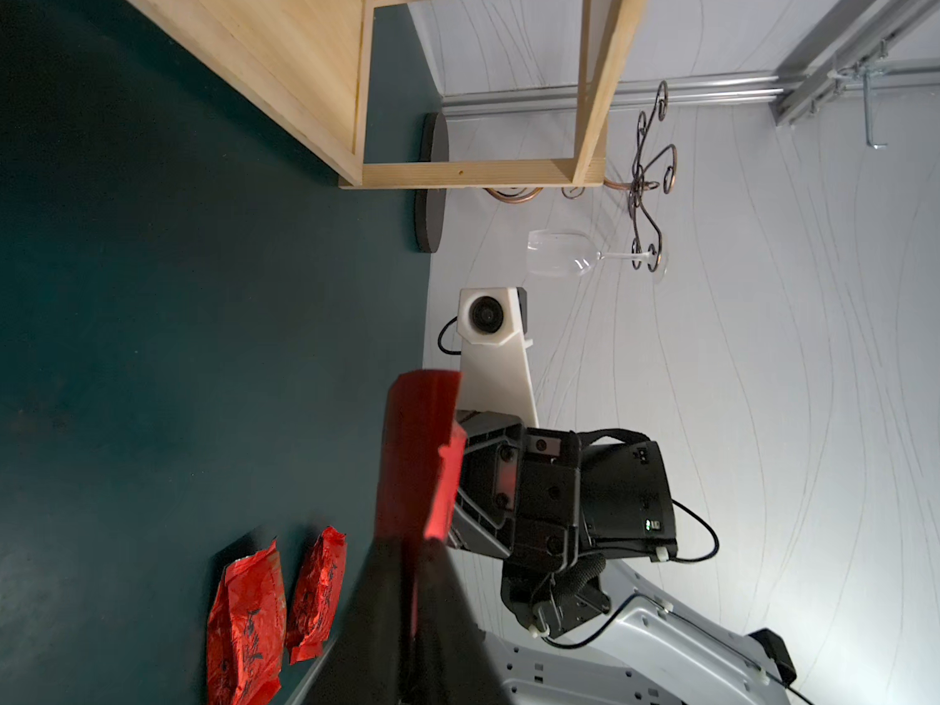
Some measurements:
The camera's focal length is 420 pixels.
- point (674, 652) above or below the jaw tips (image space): below
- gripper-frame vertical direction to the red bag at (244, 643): down
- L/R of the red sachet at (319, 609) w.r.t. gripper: left
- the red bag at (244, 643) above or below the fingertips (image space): below
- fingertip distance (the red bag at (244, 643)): 9.3 in
